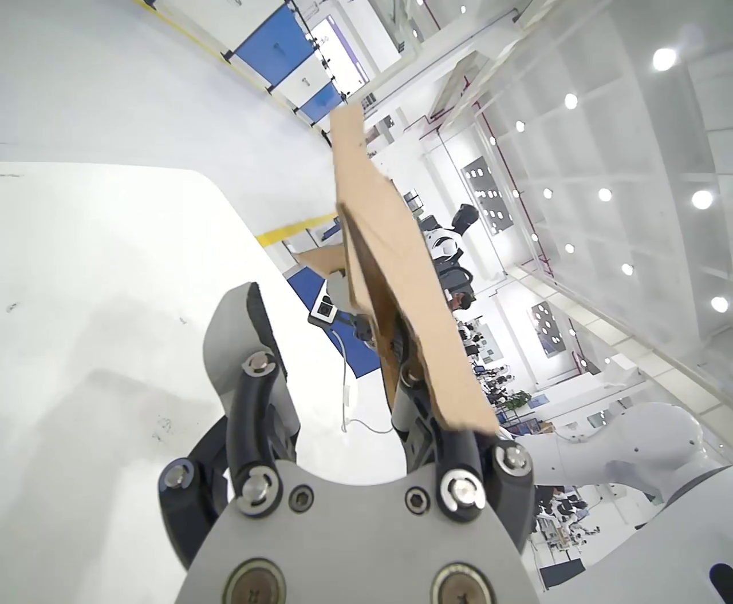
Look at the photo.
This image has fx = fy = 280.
Looking through the camera, the spot at pixel (464, 16) is about 5.27 metres away.
From the lens, the table located at (86, 258) is about 0.28 metres away.
The range from the camera to the spot at pixel (300, 56) is 4.13 metres.
